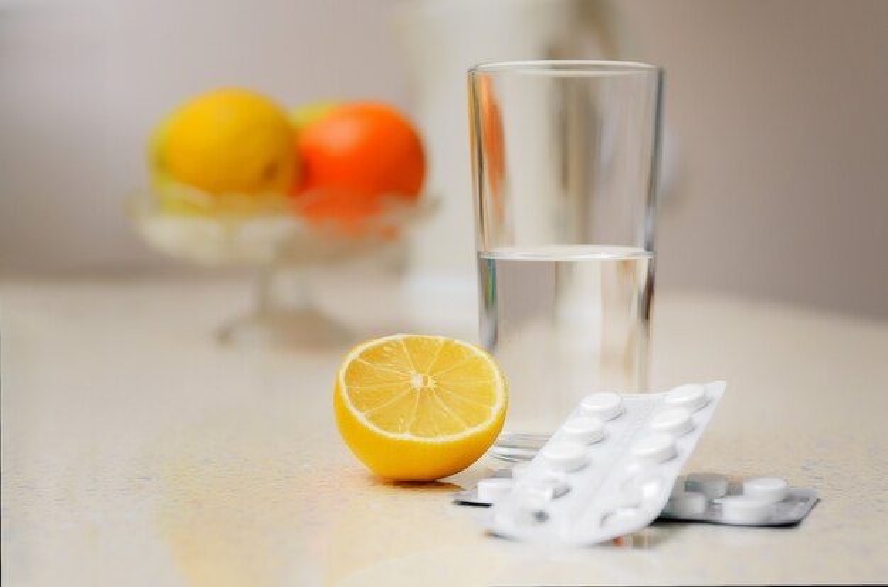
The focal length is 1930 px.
the halved lemon at (419, 404) depth from viewpoint	67.5 cm.
longer object the glass rim at (565, 67) vs the glass of water at (565, 231)	The glass of water.
estimated width of the halved lemon at (419, 404)	6.0 cm.
the white pill at (745, 509) major axis length	1.5 cm.
